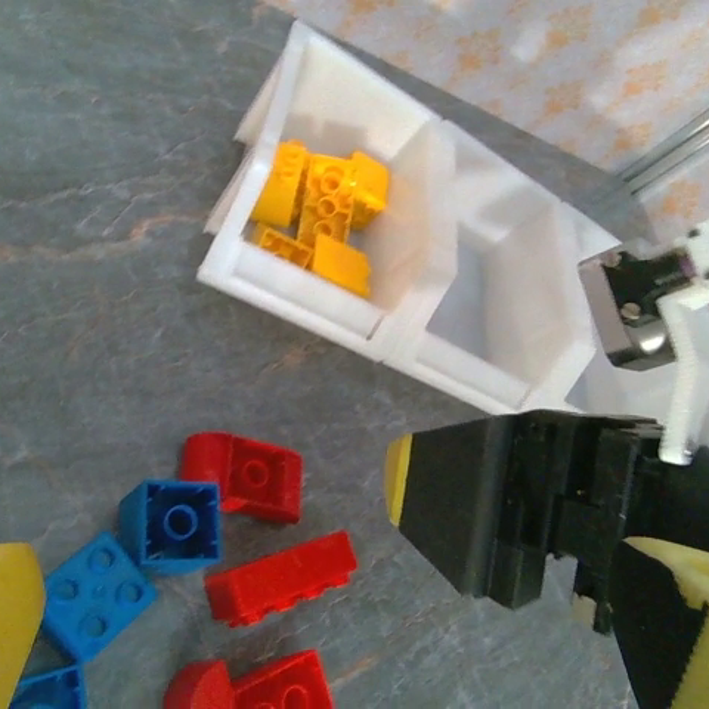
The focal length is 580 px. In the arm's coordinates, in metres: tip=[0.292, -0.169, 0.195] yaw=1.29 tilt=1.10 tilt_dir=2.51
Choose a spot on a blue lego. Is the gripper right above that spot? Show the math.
Blue lego: pixel (167, 520)
Where the gripper would land: (92, 637)
Error right in the picture ≈ 0.021 m
Error up in the picture ≈ 0.043 m
Picture right, in the arm's axes = (cos(yaw), sin(yaw)) = (cos(1.29), sin(1.29)) = (0.277, 0.961)
Picture up, in the arm's axes = (-sin(yaw), cos(yaw)) = (-0.961, 0.277)
Move = error right × picture right + error up × picture up = 0.021 × (0.277, 0.961) + 0.043 × (-0.961, 0.277) = (-0.036, 0.032) m
New position = tip + move = (0.292, -0.169) + (-0.036, 0.032) = (0.256, -0.137) m
Distance to move = √((-0.036)² + 0.032²) = 0.048 m
Lined up (within 0.02 m)? 0.048 ≥ 0.02, so no
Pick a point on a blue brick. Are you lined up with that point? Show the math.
Blue brick: pixel (99, 591)
Where the gripper would land: (92, 637)
Error right in the picture ≈ 0.000 m
Error up in the picture ≈ 0.016 m
Picture right, in the arm's axes = (cos(yaw), sin(yaw)) = (cos(1.29), sin(1.29)) = (0.277, 0.961)
Picture up, in the arm's axes = (-sin(yaw), cos(yaw)) = (-0.961, 0.277)
Move = error right × picture right + error up × picture up = 0.000 × (0.277, 0.961) + 0.016 × (-0.961, 0.277) = (-0.015, 0.004) m
New position = tip + move = (0.292, -0.169) + (-0.015, 0.004) = (0.277, -0.165) m
Distance to move = √((-0.015)² + 0.004²) = 0.016 m
Lined up (within 0.02 m)? 0.016 < 0.02, so yes
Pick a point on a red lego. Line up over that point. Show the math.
Red lego: pixel (288, 576)
Where the gripper would land: (92, 637)
Error right in the picture ≈ 0.081 m
Error up in the picture ≈ 0.030 m
Picture right, in the arm's axes = (cos(yaw), sin(yaw)) = (cos(1.29), sin(1.29)) = (0.277, 0.961)
Picture up, in the arm's axes = (-sin(yaw), cos(yaw)) = (-0.961, 0.277)
Move = error right × picture right + error up × picture up = 0.081 × (0.277, 0.961) + 0.030 × (-0.961, 0.277) = (-0.006, 0.086) m
New position = tip + move = (0.292, -0.169) + (-0.006, 0.086) = (0.286, -0.083) m
Distance to move = √((-0.006)² + 0.086²) = 0.086 m
Lined up already (within 0.02 m)? 0.086 ≥ 0.02, so no
